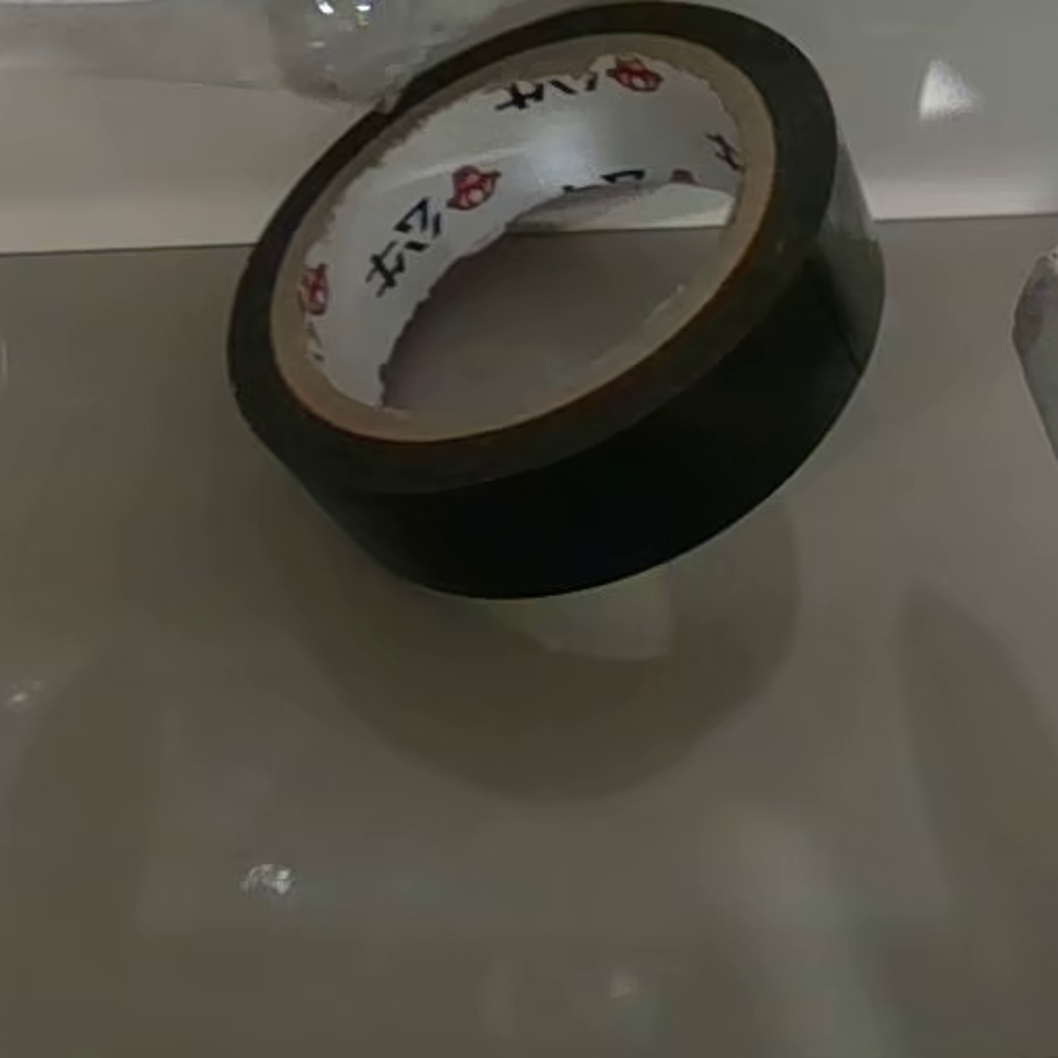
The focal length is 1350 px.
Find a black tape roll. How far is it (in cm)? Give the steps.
Position in the image: (517, 509)
Edge pixels: (273, 452), (849, 164)
Size in the image = √((849 - 273)² + (452 - 164)²) = 644 px
True size ≈ 6.5 cm
Distance from the camera = focal length · true size / size in the image = 1350 · 6.5 / 644 = 13.6 cm
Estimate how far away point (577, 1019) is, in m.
0.122
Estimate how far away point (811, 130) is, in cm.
13.7
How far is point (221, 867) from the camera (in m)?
0.136
